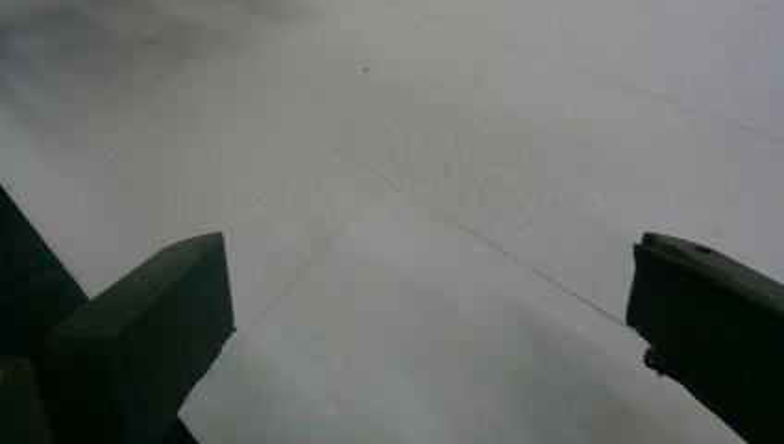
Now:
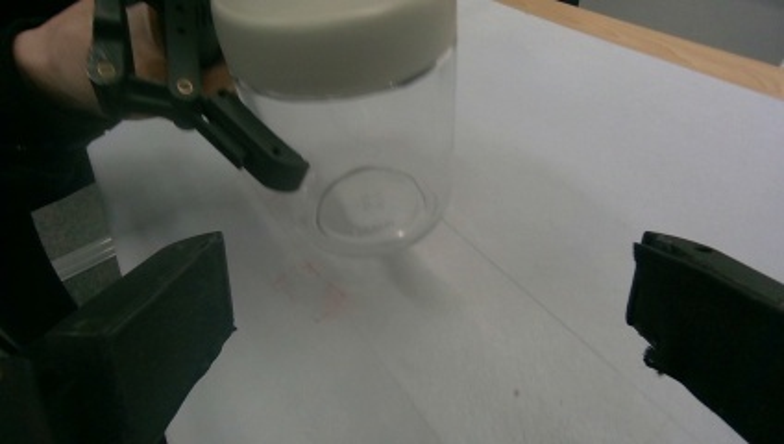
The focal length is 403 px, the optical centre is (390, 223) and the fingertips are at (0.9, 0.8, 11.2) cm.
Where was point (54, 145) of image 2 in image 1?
out of view
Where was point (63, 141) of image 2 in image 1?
out of view
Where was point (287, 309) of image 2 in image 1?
[130, 78]
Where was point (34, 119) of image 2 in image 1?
out of view
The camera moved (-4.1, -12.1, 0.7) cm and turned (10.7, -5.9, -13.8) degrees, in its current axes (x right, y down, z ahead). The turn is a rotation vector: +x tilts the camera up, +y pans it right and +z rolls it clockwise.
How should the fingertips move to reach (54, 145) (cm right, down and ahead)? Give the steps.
Match in image 1: out of view, so can't triangulate
Depth by eye ≈ 24.3 cm
Right of the camera ≈ -20.5 cm
Down from the camera ≈ -4.8 cm
Offset = (right, down, depth) - fingertips = (-20.5, -4.8, 24.3) - (0.9, 0.8, 11.2) = (-21.4, -5.6, 13.1) cm
Between the fingers? no
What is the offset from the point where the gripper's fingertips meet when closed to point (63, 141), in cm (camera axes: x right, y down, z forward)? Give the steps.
Match in image 1: out of view, so can't triangulate
Depth by eye ≈ 24.3 cm
Right of the camera ≈ -19.9 cm
Down from the camera ≈ -5.0 cm
Offset = (right, down, depth) - fingertips = (-19.9, -5.0, 24.3) - (0.9, 0.8, 11.2) = (-20.8, -5.8, 13.1) cm
Between the fingers? no
